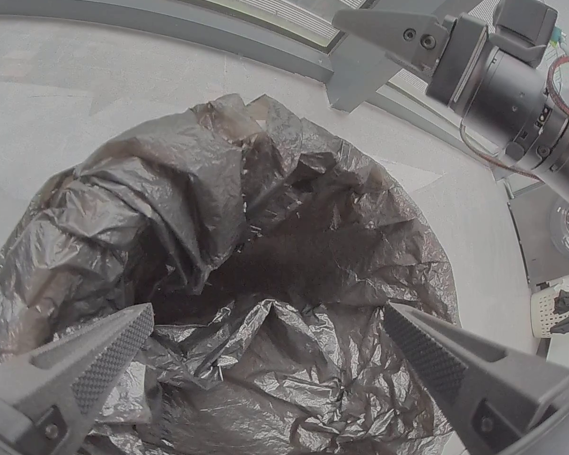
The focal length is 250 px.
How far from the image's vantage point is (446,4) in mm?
230

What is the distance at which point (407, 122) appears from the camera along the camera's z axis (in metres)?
0.607

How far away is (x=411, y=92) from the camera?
0.586m

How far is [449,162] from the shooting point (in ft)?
2.336

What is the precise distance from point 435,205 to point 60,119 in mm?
805

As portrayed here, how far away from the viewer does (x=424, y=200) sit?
0.564 m

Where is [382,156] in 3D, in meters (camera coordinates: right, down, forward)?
(0.219, -0.151, 0.512)

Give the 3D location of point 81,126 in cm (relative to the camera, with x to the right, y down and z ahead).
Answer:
(-28.7, -13.3, 26.0)

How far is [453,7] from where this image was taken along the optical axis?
234mm

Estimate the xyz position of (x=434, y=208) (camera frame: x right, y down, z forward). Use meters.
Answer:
(0.389, -0.038, 0.587)

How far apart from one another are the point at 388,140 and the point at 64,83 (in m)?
0.653

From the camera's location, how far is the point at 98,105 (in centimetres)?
27.6

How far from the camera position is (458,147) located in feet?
2.505

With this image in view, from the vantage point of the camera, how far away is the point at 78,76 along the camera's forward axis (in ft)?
0.852
